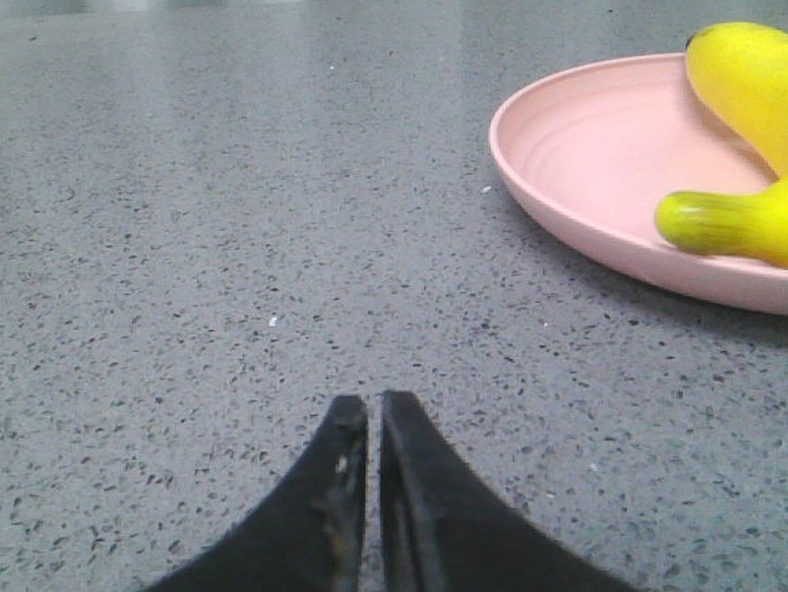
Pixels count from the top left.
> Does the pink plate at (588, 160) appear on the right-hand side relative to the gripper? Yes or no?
Yes.
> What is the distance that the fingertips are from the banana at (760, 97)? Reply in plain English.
Roughly 0.237 m.
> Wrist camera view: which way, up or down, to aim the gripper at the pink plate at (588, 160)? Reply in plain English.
That's a move up.
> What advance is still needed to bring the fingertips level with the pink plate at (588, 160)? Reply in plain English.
0.201 m along the approach axis.
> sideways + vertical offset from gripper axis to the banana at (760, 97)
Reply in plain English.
It's 0.154 m right and 0.047 m up in the gripper's frame.
